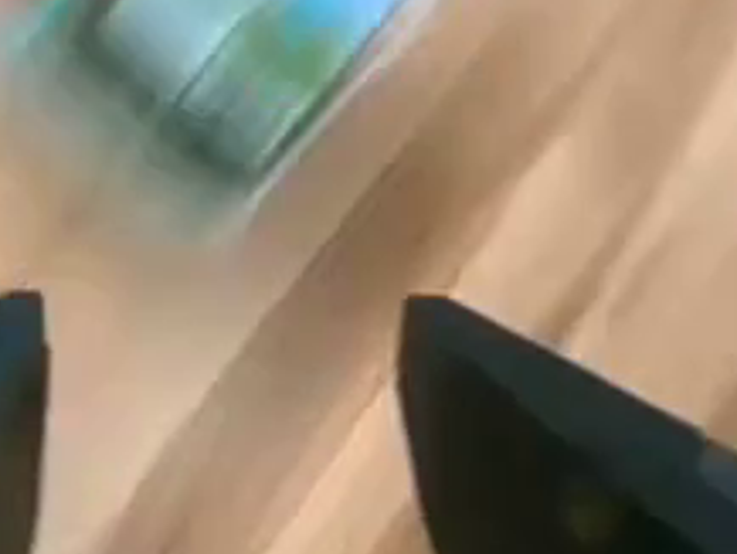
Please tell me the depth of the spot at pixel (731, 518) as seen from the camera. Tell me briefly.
In camera coordinates, the spot at pixel (731, 518) has a depth of 7.0 cm.

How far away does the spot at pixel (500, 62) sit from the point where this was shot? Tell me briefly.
The distance between the lens and the spot at pixel (500, 62) is 47.4 cm.

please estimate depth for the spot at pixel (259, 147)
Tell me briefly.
The distance between the lens and the spot at pixel (259, 147) is 40.4 cm.

